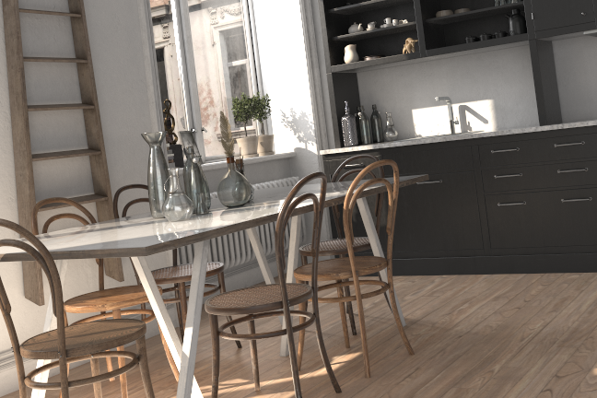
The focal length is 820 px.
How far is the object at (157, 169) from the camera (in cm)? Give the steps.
Opposite edges: (153, 132), (162, 218)
True size ~ 38.5 cm
Size in the image = sqrt((162 - 153)**2 + (218 - 132)**2) = 86 px
Distance = focal length * true size / size in the image = 820 * 38.5 / 86 = 367.1 cm
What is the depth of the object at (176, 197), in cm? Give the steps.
Opposite edges: (176, 168), (176, 221)
True size ~ 22.1 cm
Size in the image = 221 - 168 = 53 px
Distance = focal length * true size / size in the image = 820 * 22.1 / 53 = 341.9 cm
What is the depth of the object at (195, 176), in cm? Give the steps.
Opposite edges: (184, 146), (205, 213)
True size ~ 31.8 cm
Size in the image = sqrt((205 - 184)**2 + (213 - 146)**2) = 70 px
Distance = focal length * true size / size in the image = 820 * 31.8 / 70 = 372.5 cm
